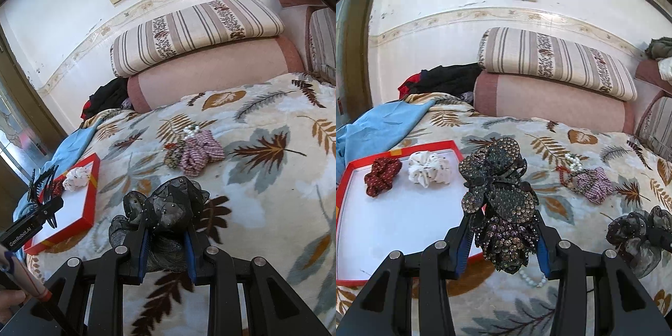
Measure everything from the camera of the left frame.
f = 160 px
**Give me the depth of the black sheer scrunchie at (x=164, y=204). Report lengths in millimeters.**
Approximately 100mm.

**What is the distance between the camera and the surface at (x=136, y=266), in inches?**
Approximately 2.6in.

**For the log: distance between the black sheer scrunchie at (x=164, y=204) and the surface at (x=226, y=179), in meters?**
Approximately 0.151m.

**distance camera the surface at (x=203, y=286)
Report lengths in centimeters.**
Approximately 12.6cm.

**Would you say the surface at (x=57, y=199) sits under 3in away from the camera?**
No.

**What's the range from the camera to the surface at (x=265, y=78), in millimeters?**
Approximately 453mm.

